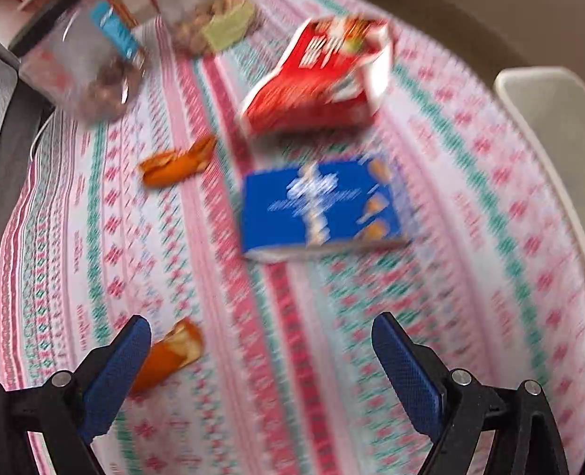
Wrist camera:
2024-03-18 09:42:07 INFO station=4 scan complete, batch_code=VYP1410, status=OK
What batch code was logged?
VYP1410

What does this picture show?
A gripper's dark fingertips reach over a floral striped cloth with a blue packet, a red package and small orange-brown items on it.

How much distance lies between the patterned tablecloth at (315, 399) and point (278, 37), point to point (centimetres)? Answer in a sentence.
In the real scene, the patterned tablecloth at (315, 399) and point (278, 37) are separated by 32.2 cm, point to point.

how far the orange wrapper at (178, 161) from the blue snack box at (315, 206)
Report lengths in centimetres. Answer in a sentence.
As the crow flies, the orange wrapper at (178, 161) to the blue snack box at (315, 206) is 11.3 cm.

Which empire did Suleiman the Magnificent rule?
The Ottoman Empire

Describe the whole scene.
A table is covered with a striped floral cloth, with a blue packet and a shiny red package lying near the middle. Two small orange-brown items are on the left, clear containers stand at the upper left, and part of a pale container shows at the right edge. Two dark gripper fingers come in from the bottom.

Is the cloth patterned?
Yes, it is.

